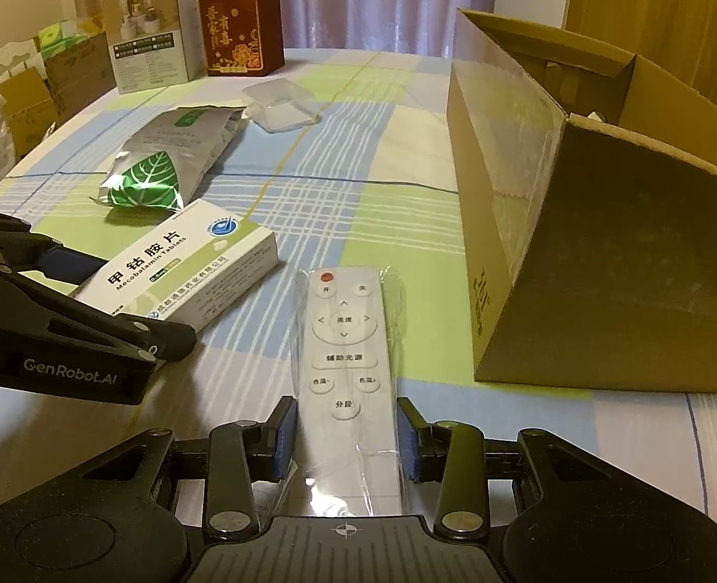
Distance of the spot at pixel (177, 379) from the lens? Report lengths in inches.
7.1 inches
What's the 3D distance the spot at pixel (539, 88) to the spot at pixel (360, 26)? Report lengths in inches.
59.4 inches
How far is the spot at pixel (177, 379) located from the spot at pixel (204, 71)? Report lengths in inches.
22.3 inches
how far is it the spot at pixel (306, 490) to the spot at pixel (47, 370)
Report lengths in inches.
3.6 inches
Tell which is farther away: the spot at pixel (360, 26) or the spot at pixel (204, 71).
the spot at pixel (360, 26)
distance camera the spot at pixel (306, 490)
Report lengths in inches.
4.6 inches
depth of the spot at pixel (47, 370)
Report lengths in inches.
3.5 inches
